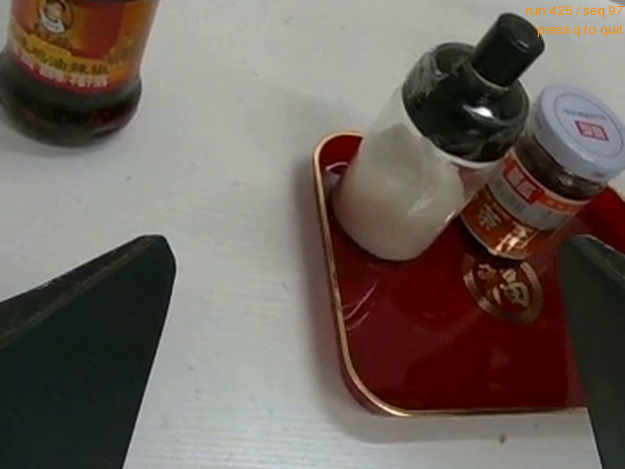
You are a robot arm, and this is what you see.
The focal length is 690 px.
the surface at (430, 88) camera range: 30.1 centimetres
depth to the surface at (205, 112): 39.2 centimetres
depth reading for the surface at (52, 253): 31.4 centimetres
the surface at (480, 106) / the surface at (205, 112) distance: 16.5 centimetres
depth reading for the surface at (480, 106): 29.5 centimetres
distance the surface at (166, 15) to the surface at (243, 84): 6.6 centimetres
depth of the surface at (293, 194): 38.2 centimetres
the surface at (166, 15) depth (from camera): 42.5 centimetres
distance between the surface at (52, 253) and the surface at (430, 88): 18.0 centimetres
